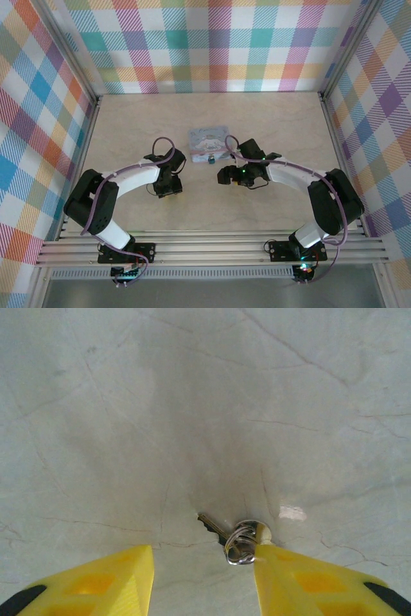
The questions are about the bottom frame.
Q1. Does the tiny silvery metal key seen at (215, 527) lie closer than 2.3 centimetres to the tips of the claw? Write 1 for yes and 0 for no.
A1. 1

